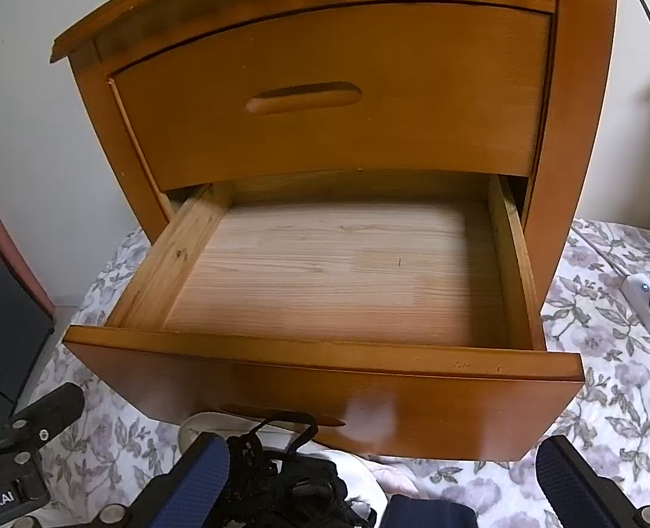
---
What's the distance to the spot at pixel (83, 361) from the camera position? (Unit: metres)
The camera is 0.269 m from the spot at pixel (83, 361).
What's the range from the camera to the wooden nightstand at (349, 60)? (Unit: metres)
0.255 m or so.
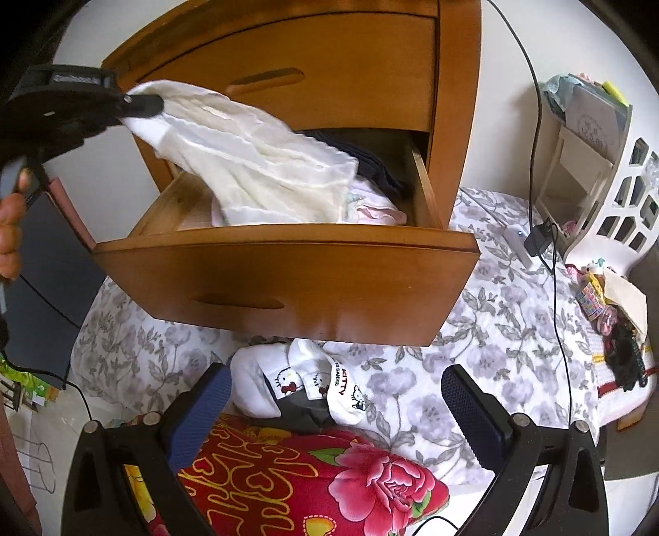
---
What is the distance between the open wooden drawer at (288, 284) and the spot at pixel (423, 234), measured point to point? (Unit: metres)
I'd say 0.103 m.
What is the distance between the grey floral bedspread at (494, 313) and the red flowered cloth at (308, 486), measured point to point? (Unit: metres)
I'd say 0.404 m.
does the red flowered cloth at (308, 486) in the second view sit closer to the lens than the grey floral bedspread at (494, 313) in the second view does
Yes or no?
yes
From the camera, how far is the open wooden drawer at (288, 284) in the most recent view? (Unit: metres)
The camera is 0.189 m from the open wooden drawer at (288, 284) in the most recent view.
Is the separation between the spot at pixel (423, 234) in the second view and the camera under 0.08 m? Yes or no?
no
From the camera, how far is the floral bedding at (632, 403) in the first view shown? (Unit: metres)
Approximately 0.342 m.
